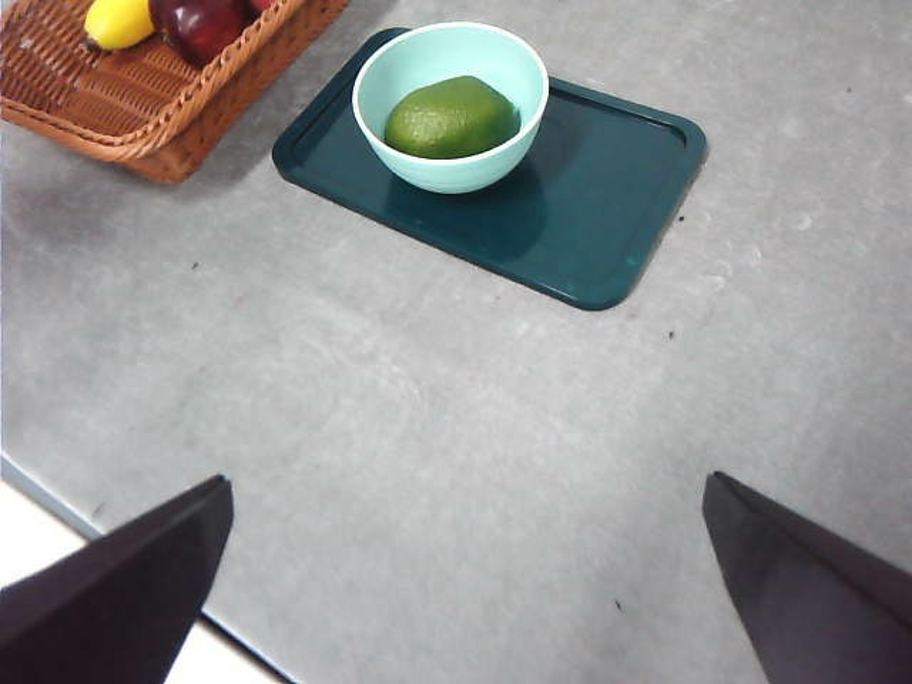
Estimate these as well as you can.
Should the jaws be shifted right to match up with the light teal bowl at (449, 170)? no
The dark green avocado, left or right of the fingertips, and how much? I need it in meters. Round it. 0.01 metres left
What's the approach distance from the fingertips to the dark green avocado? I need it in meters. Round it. 0.31 metres
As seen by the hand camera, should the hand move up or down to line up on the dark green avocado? up
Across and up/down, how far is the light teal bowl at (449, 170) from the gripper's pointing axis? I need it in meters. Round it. 0.01 metres left, then 0.03 metres up
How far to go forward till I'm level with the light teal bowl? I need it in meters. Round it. 0.28 metres
